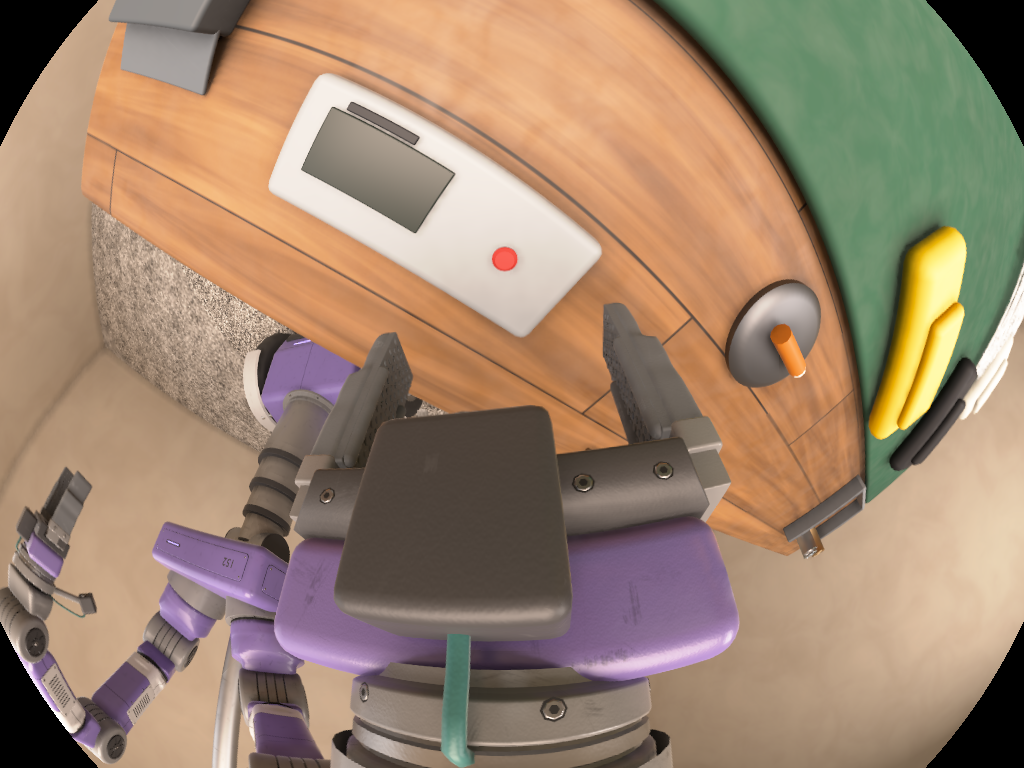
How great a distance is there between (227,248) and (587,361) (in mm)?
330

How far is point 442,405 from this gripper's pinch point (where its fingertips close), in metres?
0.18

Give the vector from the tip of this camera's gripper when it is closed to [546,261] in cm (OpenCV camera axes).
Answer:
(2.7, -5.7, 4.7)

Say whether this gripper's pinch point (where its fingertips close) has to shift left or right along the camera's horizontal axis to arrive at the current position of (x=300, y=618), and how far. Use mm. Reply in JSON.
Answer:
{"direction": "left", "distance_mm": 38}

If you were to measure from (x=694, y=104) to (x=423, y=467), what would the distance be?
258 millimetres

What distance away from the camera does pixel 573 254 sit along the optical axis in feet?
0.66

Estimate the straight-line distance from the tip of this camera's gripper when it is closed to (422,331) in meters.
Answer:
0.13

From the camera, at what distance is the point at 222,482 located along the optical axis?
1.31 m

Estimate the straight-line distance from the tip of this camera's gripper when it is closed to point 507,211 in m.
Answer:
0.09

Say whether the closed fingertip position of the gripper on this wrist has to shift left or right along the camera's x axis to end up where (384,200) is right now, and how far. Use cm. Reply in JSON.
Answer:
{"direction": "left", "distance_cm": 7.1}

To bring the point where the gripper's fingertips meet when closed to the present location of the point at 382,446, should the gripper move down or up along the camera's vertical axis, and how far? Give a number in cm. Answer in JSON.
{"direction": "down", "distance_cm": 3.0}

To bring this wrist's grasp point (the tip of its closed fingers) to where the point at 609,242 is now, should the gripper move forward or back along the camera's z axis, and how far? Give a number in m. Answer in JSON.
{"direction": "forward", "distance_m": 0.061}

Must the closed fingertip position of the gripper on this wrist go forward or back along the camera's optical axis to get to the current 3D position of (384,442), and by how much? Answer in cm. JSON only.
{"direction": "back", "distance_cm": 10.3}

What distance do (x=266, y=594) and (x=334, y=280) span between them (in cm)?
49.3

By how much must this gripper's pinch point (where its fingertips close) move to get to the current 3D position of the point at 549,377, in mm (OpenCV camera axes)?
(38, 14, 140)

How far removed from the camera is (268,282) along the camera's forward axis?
22.4cm

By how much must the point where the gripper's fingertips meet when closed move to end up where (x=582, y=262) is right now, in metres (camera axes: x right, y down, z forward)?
(0.050, -0.058, 0.048)

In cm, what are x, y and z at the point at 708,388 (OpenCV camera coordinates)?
(20.2, 0.5, 31.0)

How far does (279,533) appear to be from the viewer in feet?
1.88

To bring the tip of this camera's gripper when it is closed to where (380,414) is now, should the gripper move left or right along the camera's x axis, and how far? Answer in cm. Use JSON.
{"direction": "left", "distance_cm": 4.7}
